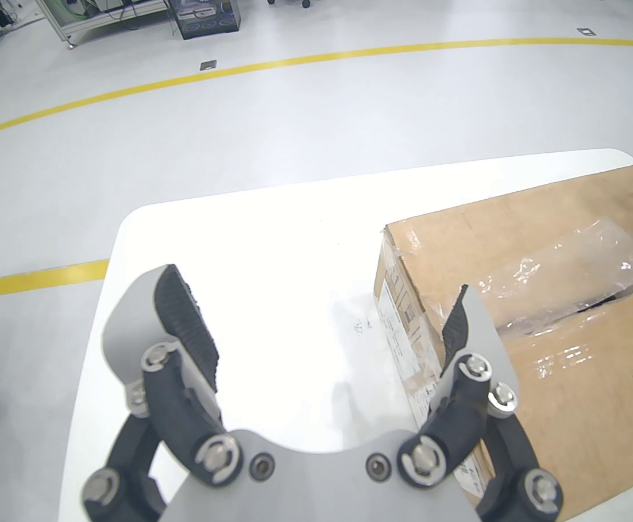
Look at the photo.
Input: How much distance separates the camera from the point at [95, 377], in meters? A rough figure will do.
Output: About 0.38 meters
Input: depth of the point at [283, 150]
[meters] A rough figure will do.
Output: About 1.47 meters
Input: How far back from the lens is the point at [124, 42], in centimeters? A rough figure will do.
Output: About 225 centimeters
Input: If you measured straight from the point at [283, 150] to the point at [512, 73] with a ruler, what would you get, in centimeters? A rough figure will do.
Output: About 159 centimeters
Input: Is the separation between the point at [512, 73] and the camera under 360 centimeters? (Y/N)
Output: Y
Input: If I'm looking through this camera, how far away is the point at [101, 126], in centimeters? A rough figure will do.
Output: About 171 centimeters
